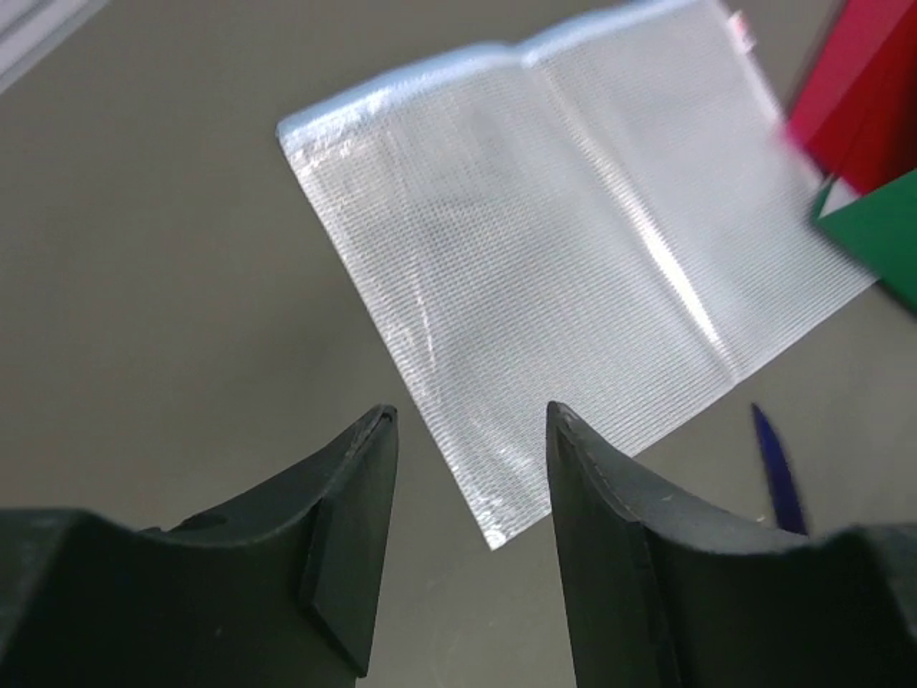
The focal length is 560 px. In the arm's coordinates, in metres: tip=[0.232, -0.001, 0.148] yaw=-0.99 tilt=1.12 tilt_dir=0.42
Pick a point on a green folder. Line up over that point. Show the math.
Green folder: at (874, 228)
Spot straight below the gripper: (387, 441)
Gap right in the image ≈ 0.288 m
Gap up in the image ≈ 0.129 m
Image right, in the arm's axes = (cos(yaw), sin(yaw)) = (cos(-0.99), sin(-0.99)) = (0.549, -0.836)
Image up, in the arm's axes = (-sin(yaw), cos(yaw)) = (0.836, 0.549)
Move = gap right × image right + gap up × image up = 0.288 × (0.549, -0.836) + 0.129 × (0.836, 0.549) = (0.266, -0.170) m
Goal = tip + move = (0.232, -0.001) + (0.266, -0.170) = (0.498, -0.171) m
Length of the move = √(0.266² + (-0.170)²) = 0.316 m
Lined up before moving (within 0.02 m)? 0.316 ≥ 0.02, so no
